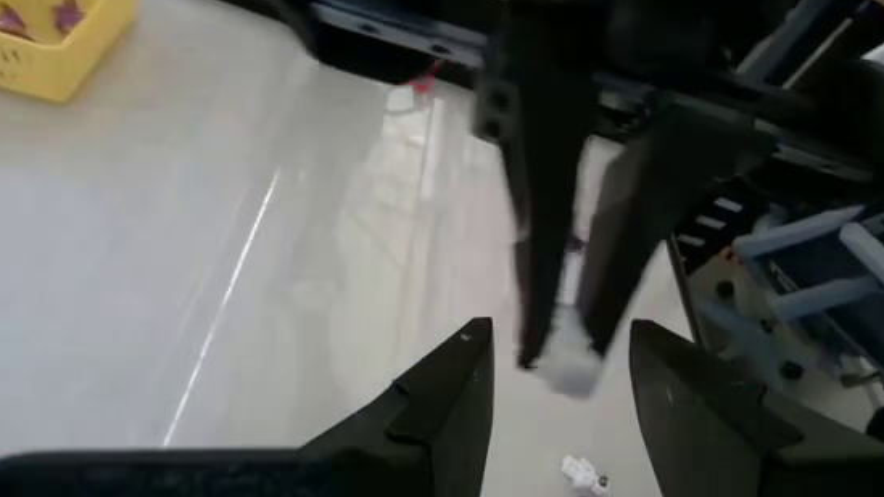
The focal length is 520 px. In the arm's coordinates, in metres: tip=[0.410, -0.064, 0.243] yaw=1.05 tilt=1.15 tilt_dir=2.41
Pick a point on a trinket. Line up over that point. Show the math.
Trinket: at (562, 370)
Where the gripper would land: below the picture
Gap right in the picture ≈ 0.010 m
Gap up in the picture ≈ 0.006 m
Picture right, in the arm's axes = (cos(yaw), sin(yaw)) = (cos(1.05), sin(1.05)) = (0.498, 0.867)
Picture up, in the arm's axes = (-sin(yaw), cos(yaw)) = (-0.867, 0.498)
Move = gap right × picture right + gap up × picture up = 0.010 × (0.498, 0.867) + 0.006 × (-0.867, 0.498) = (0.000, 0.012) m
New position = tip + move = (0.410, -0.064) + (0.000, 0.012) = (0.410, -0.052) m
Distance to move = √(0.000² + 0.012²) = 0.012 m
Lined up to begin with (within 0.02 m)? 0.012 < 0.02, so yes
